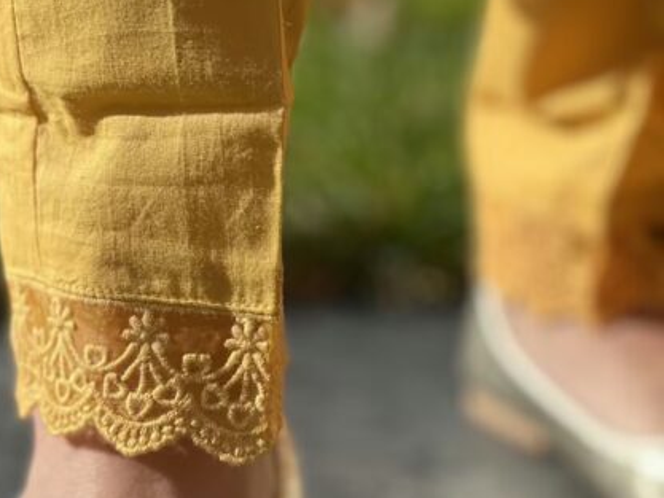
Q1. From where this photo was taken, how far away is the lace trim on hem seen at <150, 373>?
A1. 51.3 cm.

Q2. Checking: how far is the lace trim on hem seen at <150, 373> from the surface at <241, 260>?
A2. 3.3 cm.

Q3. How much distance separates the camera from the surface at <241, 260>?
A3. 50.6 cm.

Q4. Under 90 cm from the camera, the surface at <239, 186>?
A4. Yes.

